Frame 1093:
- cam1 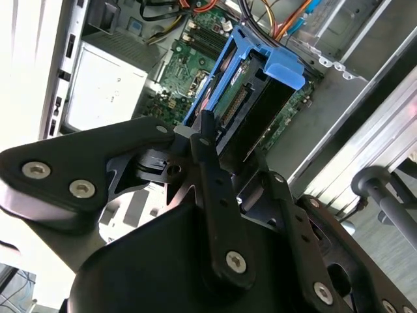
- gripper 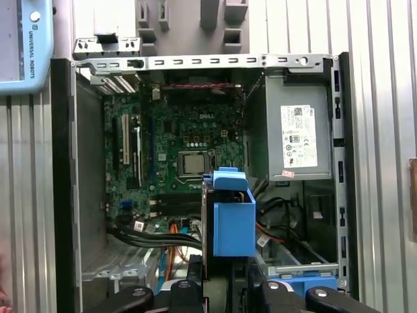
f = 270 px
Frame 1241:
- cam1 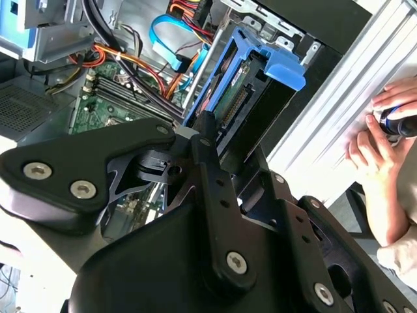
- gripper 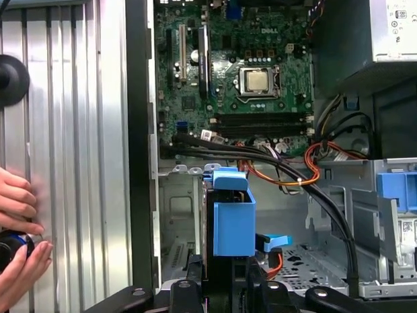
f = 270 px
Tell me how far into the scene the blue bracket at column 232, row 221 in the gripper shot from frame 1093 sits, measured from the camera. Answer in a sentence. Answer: The depth of the blue bracket at column 232, row 221 in the gripper shot from frame 1093 is 123 mm.
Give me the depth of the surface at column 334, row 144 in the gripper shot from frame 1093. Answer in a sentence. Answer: The depth at the surface at column 334, row 144 in the gripper shot from frame 1093 is 324 mm.
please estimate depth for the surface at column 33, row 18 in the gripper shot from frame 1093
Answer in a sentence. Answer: The surface at column 33, row 18 in the gripper shot from frame 1093 appears at a camera distance of 444 mm.
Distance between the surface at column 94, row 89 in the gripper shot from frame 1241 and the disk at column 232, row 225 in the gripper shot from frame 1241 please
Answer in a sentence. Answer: The straight-line distance between the surface at column 94, row 89 in the gripper shot from frame 1241 and the disk at column 232, row 225 in the gripper shot from frame 1241 is 393 mm.
